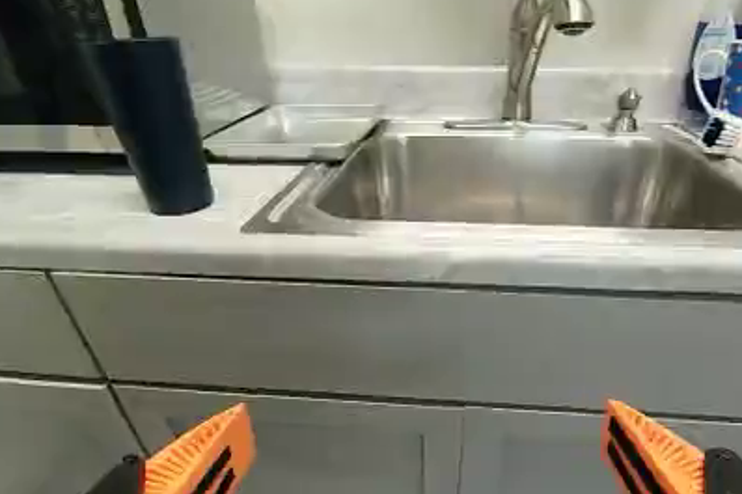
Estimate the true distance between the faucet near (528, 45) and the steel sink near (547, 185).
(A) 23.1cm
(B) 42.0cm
(A)
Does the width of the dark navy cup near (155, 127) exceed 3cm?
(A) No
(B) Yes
(B)
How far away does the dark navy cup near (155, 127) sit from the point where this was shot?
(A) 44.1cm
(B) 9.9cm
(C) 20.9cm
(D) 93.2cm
(A)
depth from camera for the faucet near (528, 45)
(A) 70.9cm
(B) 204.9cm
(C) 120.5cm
(A)
